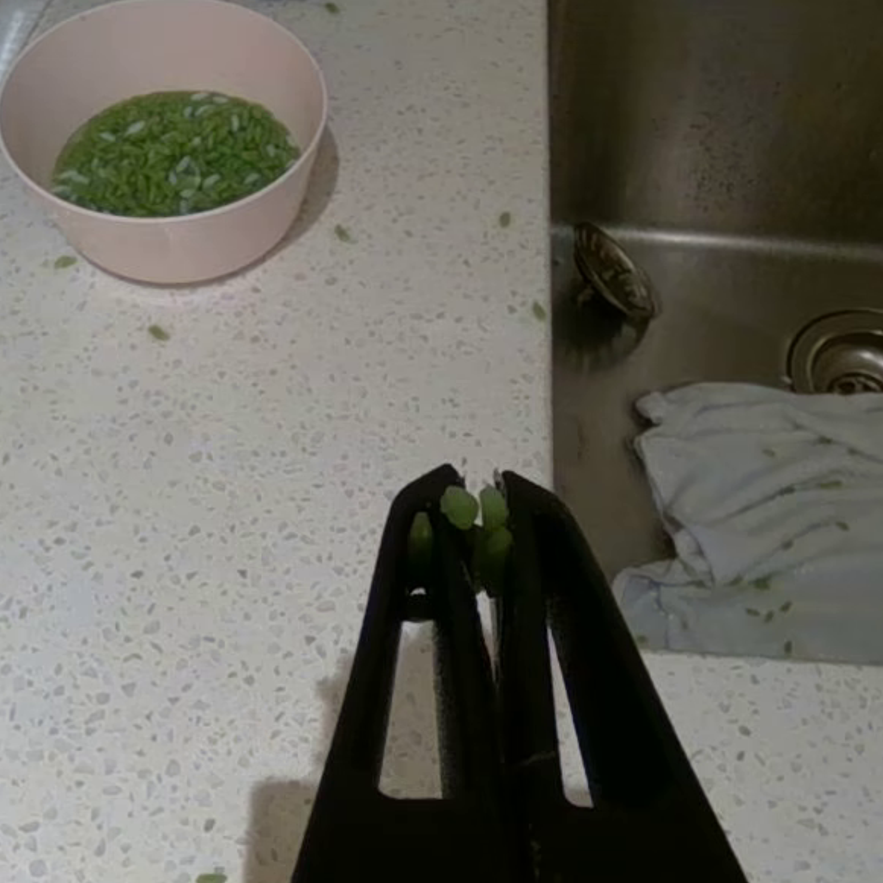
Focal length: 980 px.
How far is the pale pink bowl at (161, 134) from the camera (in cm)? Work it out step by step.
True span ≈ 12.3 cm
Edge pixels: (3, 86), (308, 180)
Apparent span = √((308 − 3)² + (180 − 86)²) = 319 px
Distance = focal length × true span / apparent span = 980 × 12.3 / 319 = 37.8 cm
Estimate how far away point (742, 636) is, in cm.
54.6
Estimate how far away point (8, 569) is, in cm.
33.6
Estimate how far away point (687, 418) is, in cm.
61.9
